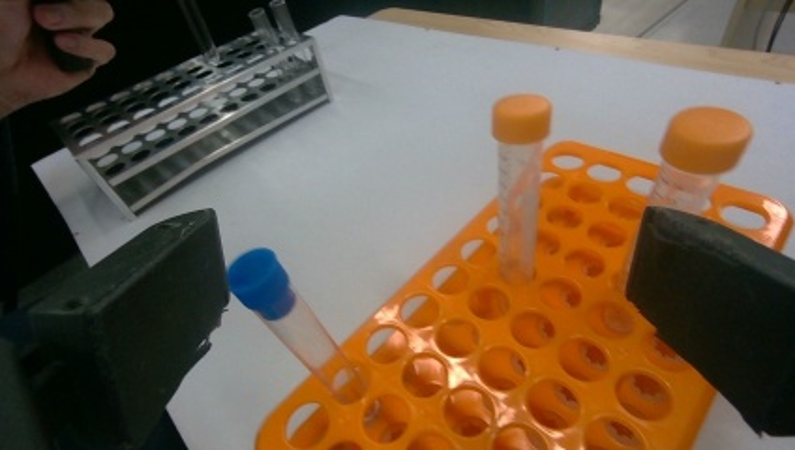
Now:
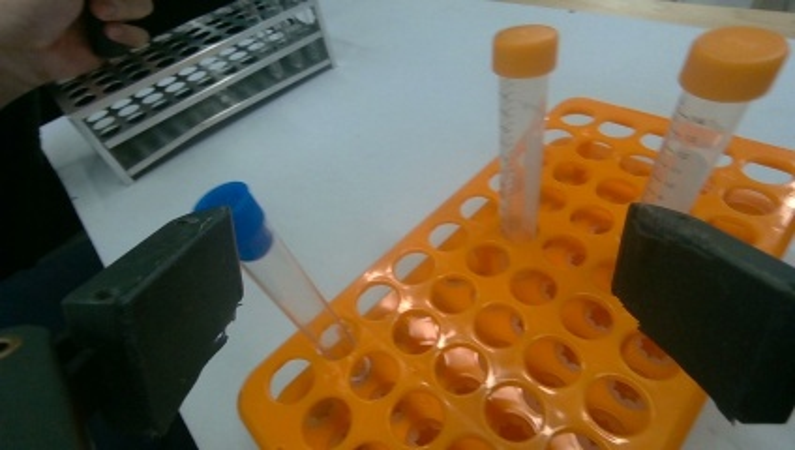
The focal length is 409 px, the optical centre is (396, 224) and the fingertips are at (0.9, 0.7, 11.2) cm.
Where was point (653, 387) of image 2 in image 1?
[647, 427]
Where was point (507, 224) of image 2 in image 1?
[505, 267]
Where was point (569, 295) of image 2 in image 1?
[565, 337]
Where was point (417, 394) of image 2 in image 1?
[427, 437]
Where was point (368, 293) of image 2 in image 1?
[376, 336]
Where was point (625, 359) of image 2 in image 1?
[620, 399]
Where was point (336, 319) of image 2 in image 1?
[347, 362]
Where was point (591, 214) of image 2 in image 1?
[584, 258]
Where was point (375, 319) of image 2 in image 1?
[385, 363]
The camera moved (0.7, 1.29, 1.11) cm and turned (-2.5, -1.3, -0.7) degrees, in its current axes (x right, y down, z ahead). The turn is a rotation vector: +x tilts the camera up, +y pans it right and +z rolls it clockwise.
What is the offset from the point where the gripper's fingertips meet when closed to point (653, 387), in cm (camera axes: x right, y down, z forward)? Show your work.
In image 1: (647, 427)
Lens distortion: small
With the camera's turn undone = (647, 427) rotated by (2.5, 1.3, 0.7) degrees = (652, 411)
Parallax in y = 411 - 387 = 24 px
Pixels from centre = 411 - 224 = 187 px
Depth = (focal length · move down - pixels from centre · move ahead) / parallax = (409 · 1.29 - 187 · 1.11) / 24 = (527.61 - 207.57) / 24 = 320.04 / 24 = 13.3 cm
Right of the camera = (x - centre x) · depth / focal length = (653 - 396) · 13.3 / 409 = 8.4 cm
Down from the camera = (y - centre y) · depth / focal length = (387 - 224) · 13.3 / 409 = 5.3 cm
From the fingertips = (right, down, depth) - fingertips = (8.4, 5.3, 13.3) - (0.9, 0.7, 11.2) = (7.5, 4.6, 2.1) cm
Between the fingers? no
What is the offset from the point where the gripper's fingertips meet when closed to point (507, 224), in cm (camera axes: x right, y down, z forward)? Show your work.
In image 1: (505, 267)
Lens distortion: small
With the camera's turn undone = (505, 267) rotated by (2.5, 1.3, 0.7) degrees = (514, 251)
Parallax in y = 251 - 224 = 27 px
Pixels from centre = 251 - 224 = 27 px
Depth = (focal length · move down - pixels from centre · move ahead) / parallax = (409 · 1.29 - 27 · 1.11) / 27 = (527.61 - 29.97) / 27 = 497.64 / 27 = 18.4 cm
Right of the camera = (x - centre x) · depth / focal length = (507 - 396) · 18.4 / 409 = 5.0 cm
Down from the camera = (y - centre y) · depth / focal length = (224 - 224) · 18.4 / 409 = 0.0 cm
From the fingertips = (right, down, depth) - fingertips = (5.0, 0.0, 18.4) - (0.9, 0.7, 11.2) = (4.1, -0.7, 7.2) cm
Between the fingers? no
